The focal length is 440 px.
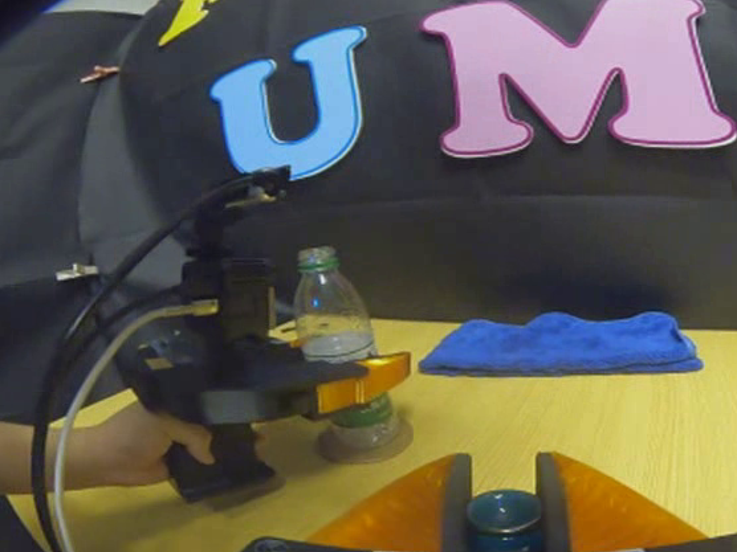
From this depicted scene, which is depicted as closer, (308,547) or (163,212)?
(308,547)

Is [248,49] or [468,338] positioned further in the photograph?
[248,49]

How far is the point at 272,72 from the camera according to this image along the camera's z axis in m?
0.70

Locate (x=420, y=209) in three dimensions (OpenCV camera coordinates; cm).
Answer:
(7.6, -11.4, 63.6)

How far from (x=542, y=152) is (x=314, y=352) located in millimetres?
404

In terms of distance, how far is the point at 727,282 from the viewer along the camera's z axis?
42.6cm

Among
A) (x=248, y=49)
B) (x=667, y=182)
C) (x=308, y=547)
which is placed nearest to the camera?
(x=308, y=547)

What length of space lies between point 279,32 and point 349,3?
15.6cm

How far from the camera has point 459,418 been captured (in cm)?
42.3

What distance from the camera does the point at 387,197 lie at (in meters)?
0.66

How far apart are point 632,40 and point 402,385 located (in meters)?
0.60

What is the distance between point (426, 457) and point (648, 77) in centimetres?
56.9

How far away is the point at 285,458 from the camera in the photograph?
0.41 m

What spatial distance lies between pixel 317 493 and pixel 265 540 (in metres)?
0.30

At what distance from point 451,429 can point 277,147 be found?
596 mm

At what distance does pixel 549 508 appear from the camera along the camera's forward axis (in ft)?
0.29

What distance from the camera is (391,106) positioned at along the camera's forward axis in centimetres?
60.0

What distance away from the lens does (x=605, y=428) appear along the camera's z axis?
0.34 metres

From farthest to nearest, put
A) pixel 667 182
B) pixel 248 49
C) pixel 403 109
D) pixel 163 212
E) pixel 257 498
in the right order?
pixel 163 212 → pixel 248 49 → pixel 403 109 → pixel 667 182 → pixel 257 498

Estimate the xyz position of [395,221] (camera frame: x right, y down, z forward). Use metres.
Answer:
(0.040, -0.097, 0.666)

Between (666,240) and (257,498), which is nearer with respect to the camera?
(257,498)

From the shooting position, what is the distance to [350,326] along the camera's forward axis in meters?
0.36

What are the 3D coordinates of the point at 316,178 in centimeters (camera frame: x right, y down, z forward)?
(-9.7, -18.8, 71.3)
